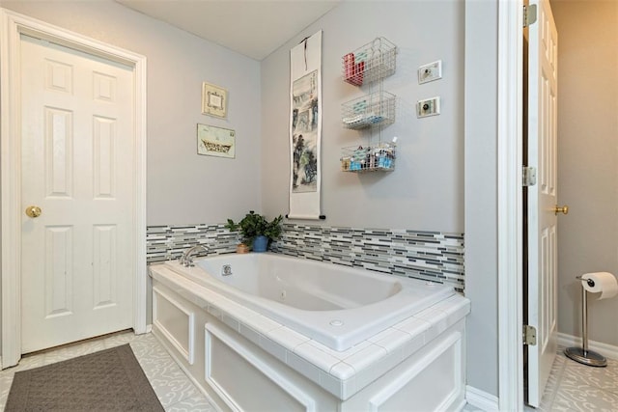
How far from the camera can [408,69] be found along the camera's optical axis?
5.44ft

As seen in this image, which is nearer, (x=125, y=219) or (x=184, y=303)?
(x=184, y=303)

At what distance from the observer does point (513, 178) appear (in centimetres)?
122

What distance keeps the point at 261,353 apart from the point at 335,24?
7.13 feet

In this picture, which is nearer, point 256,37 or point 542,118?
point 542,118

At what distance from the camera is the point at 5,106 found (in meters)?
1.63

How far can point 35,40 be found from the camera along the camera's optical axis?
1.79 m

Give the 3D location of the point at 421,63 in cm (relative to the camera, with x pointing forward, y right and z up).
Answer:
(161, 63, 80)

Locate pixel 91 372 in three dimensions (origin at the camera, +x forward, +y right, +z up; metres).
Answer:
(1.58, -1.21, -0.92)

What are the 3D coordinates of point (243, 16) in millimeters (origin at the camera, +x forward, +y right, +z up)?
(2195, -500, 1452)

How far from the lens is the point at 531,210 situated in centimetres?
127

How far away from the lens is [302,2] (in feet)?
6.74

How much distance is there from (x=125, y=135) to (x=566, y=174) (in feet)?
10.2

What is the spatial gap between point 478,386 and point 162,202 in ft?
7.49

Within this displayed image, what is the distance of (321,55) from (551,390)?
2.47 m

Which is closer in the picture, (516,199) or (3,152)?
(516,199)

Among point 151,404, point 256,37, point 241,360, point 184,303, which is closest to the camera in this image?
point 241,360

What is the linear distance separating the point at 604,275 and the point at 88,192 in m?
3.25

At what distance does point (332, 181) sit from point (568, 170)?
1.57 meters

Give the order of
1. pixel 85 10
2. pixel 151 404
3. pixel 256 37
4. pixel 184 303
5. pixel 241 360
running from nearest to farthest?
pixel 241 360, pixel 151 404, pixel 184 303, pixel 85 10, pixel 256 37

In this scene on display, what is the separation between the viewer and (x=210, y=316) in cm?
133

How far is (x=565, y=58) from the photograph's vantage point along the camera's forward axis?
1926 millimetres

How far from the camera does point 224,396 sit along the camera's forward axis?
1.23 meters
